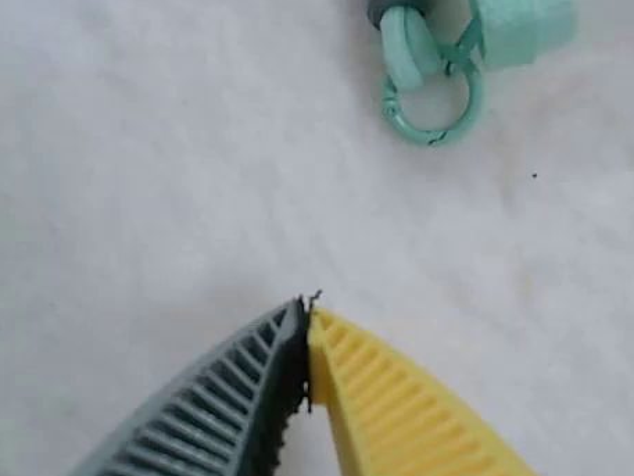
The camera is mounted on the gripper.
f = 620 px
What's the depth of the surface at column 454, row 138 in this frame?

15.1 centimeters.

What's the depth of the surface at column 491, row 118 in this frame?

15.1 centimeters.

What's the depth of the surface at column 47, row 124 in this frame?

16.4 centimeters.

